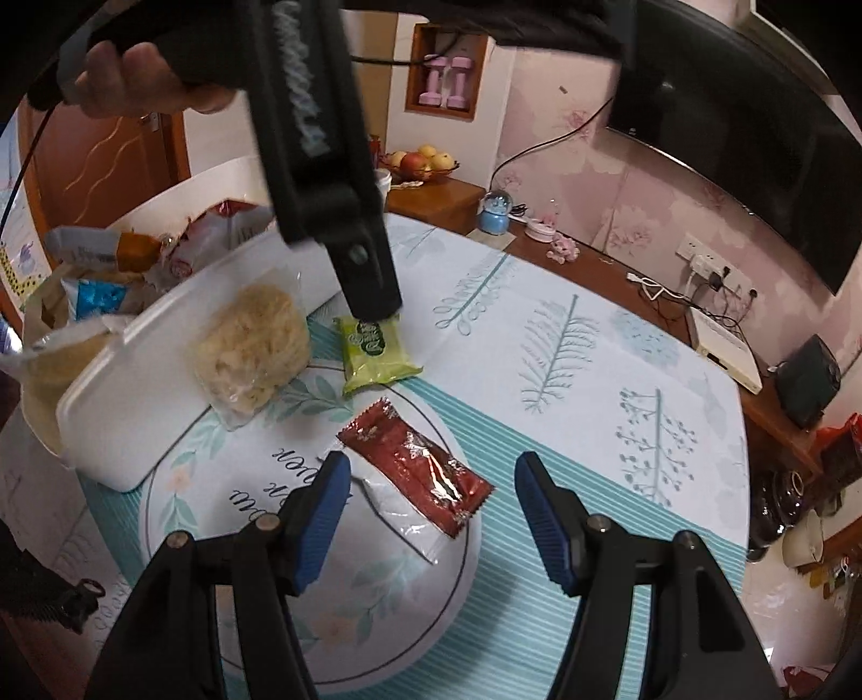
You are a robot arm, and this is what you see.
Input: Let me know the length of the dark red packet at pixel (435, 482). Report lengths in m. Leave out the unit.
Output: 0.081
Input: Please tell me the depth of the dark red packet at pixel (435, 482) as seen from the camera. Report lengths in m. Leave out the unit.
Output: 0.163
Input: How far off is the green packet at pixel (375, 358) from whoever took this picture? Report lengths in m. Leave out the unit.
Output: 0.203
